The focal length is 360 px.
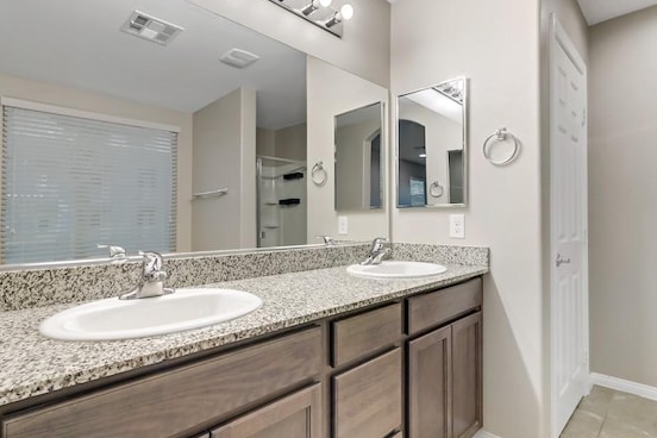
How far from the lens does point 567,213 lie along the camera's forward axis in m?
1.98

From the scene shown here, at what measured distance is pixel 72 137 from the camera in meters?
1.07

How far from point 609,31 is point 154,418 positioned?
3220 mm

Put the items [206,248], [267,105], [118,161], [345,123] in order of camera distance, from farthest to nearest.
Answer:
1. [345,123]
2. [267,105]
3. [206,248]
4. [118,161]

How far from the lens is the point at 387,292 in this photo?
3.94 ft

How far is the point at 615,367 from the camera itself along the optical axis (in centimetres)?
239

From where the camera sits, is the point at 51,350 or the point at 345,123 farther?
the point at 345,123

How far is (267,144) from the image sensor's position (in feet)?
5.35

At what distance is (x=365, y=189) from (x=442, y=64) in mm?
789

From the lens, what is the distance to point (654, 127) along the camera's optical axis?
226cm

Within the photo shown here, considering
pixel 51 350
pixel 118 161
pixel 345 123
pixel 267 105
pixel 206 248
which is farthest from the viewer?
pixel 345 123

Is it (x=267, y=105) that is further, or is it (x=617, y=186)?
(x=617, y=186)

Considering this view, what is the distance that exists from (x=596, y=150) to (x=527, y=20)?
1.27 metres

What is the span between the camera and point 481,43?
182 centimetres

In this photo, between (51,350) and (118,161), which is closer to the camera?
(51,350)

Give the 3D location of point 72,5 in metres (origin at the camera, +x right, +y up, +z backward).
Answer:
(-0.78, 0.65, -1.09)

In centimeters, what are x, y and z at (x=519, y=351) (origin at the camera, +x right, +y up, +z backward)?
(88, -61, -168)

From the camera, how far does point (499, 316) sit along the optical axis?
5.73 ft

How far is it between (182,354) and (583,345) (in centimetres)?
256

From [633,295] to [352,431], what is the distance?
223cm

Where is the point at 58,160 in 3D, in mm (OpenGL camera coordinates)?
(-782, 171, -1037)

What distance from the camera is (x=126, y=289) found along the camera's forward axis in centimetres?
113

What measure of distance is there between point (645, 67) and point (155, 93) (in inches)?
111
